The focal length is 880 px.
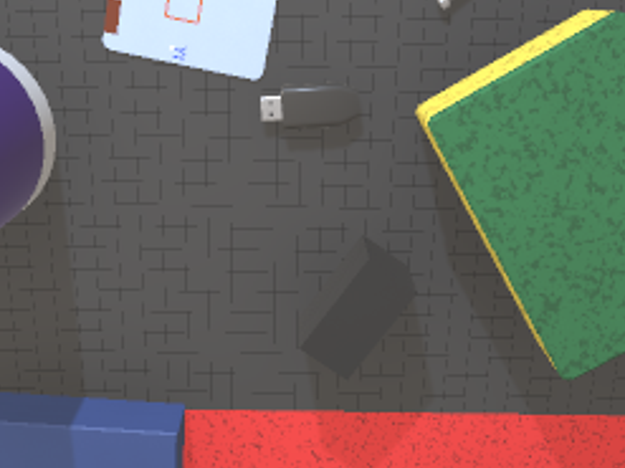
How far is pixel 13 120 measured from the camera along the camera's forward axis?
26.6cm

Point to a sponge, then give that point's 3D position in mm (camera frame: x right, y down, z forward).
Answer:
(583, 190), at (85, -13, 279)

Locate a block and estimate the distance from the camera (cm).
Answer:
(69,459), 31.2 cm

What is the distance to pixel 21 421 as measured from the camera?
310mm

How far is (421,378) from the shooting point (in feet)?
1.091

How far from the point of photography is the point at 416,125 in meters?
0.307

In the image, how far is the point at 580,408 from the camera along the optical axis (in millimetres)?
337

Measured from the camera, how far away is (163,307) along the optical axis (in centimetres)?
32.3
